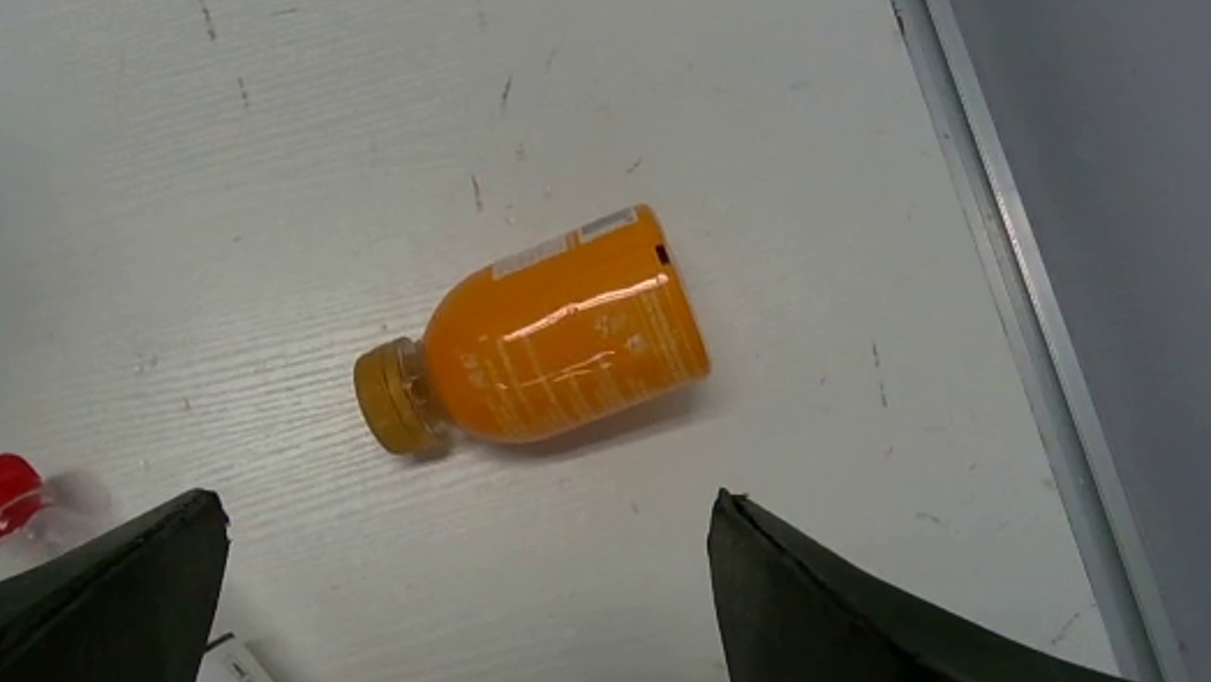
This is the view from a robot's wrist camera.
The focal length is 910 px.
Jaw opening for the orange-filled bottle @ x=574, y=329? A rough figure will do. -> Around 6 centimetres across.
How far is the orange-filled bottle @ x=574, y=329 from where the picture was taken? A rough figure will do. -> Around 28 centimetres.
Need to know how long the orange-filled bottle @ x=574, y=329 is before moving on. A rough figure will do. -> 12 centimetres.
